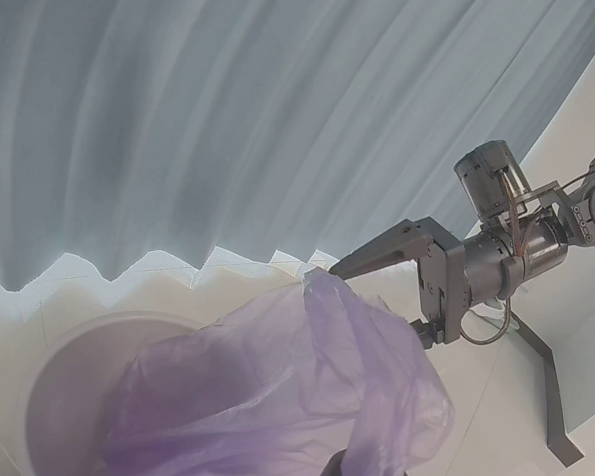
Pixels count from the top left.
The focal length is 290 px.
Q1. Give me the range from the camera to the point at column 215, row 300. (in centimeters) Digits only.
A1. 69.2

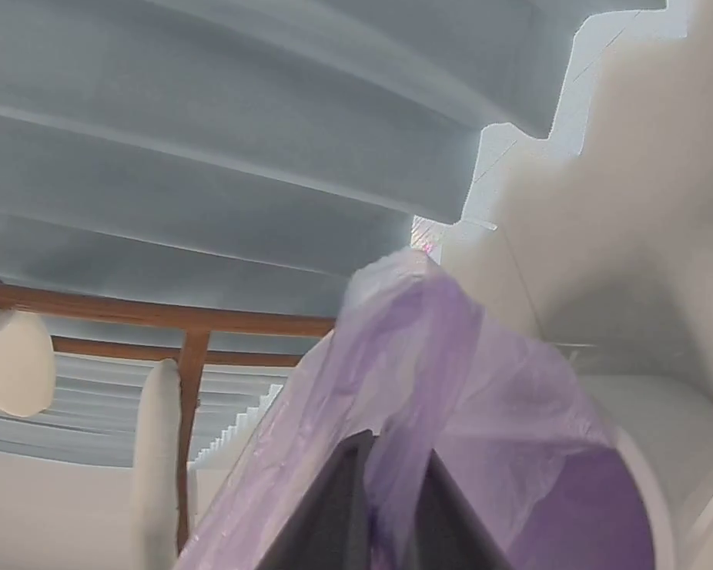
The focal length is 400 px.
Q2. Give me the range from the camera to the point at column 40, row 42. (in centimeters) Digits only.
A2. 30.5

